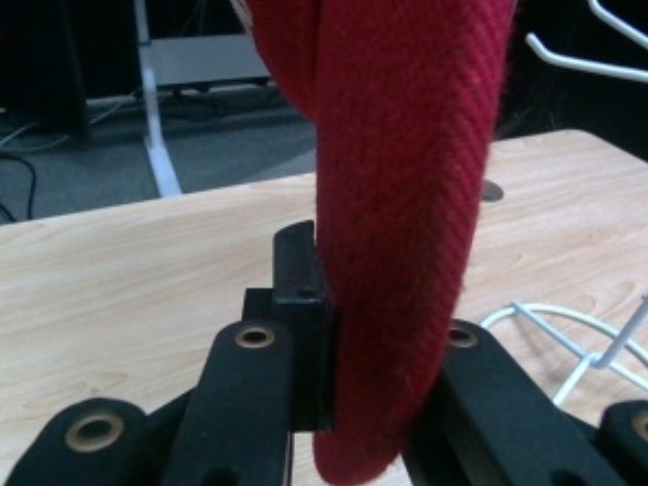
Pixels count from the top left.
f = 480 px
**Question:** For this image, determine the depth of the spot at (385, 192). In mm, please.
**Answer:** 66

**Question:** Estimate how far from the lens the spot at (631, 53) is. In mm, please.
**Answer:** 1286

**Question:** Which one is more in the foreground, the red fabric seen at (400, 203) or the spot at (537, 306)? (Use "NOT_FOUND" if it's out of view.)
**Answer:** red fabric seen at (400, 203)

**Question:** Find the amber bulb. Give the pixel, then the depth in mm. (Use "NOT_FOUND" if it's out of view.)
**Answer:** NOT_FOUND

